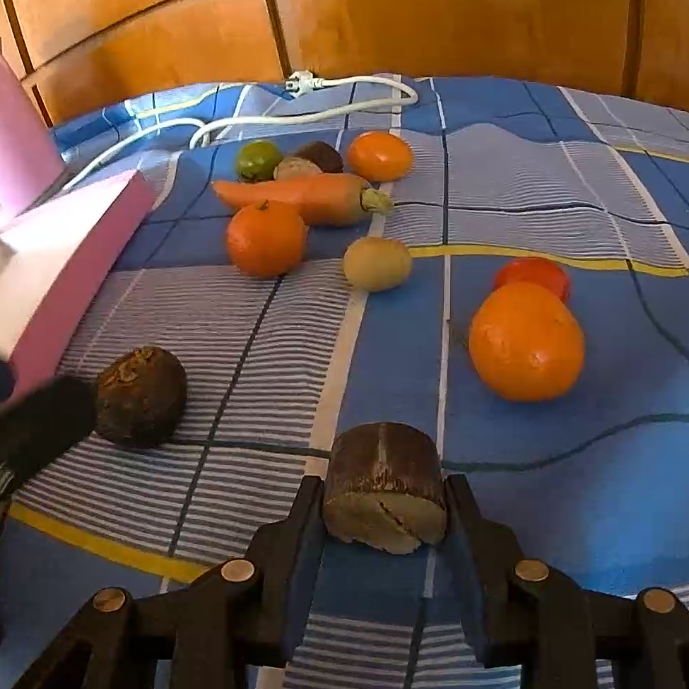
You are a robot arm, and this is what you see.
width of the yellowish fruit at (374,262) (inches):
1
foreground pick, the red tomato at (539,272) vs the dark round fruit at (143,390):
dark round fruit
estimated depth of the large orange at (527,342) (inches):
5
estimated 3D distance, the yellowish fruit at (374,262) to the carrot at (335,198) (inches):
2
